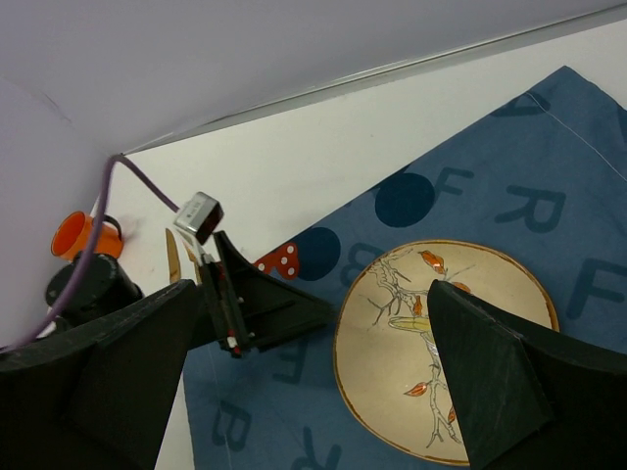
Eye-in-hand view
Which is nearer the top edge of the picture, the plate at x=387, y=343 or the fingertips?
The fingertips

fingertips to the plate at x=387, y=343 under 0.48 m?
Yes

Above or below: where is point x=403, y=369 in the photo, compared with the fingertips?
Below

